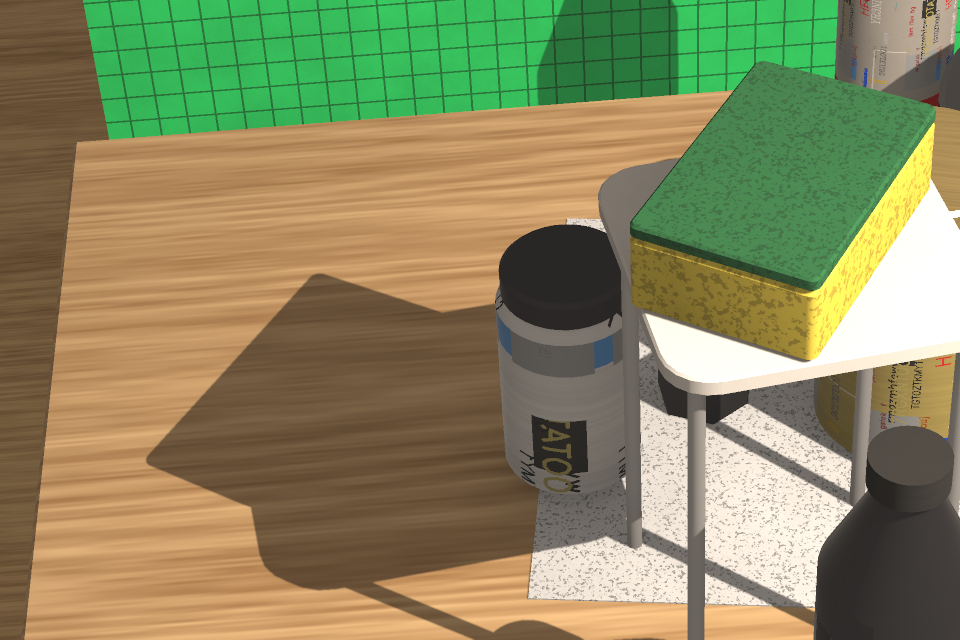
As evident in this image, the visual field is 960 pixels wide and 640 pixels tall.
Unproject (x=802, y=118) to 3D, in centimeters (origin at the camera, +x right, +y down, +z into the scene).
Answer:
(12.1, -7.5, 93.7)

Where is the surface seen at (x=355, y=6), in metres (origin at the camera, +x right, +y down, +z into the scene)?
(-0.076, -0.191, 1.524)

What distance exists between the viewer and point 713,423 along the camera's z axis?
116.0 cm

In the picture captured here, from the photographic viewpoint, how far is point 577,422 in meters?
1.095

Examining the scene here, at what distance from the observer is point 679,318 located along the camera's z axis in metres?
0.911

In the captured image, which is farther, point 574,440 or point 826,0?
point 826,0

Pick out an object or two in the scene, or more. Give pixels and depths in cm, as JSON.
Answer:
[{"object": "jar", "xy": [562, 359], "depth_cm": 107.0}]

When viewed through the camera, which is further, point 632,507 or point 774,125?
point 632,507

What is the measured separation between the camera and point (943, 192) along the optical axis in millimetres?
1045

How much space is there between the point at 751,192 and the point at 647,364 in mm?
298

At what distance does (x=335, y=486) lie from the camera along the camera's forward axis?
3.757 ft

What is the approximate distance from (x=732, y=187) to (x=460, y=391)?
309 mm

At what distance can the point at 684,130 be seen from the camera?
1.335 metres

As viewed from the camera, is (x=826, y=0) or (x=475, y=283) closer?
(x=475, y=283)

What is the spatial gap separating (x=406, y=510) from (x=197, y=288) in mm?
195

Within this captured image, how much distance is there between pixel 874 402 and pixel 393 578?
0.226 meters

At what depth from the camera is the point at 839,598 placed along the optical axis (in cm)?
89.6

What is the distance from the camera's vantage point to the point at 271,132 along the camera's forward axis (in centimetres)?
135.3
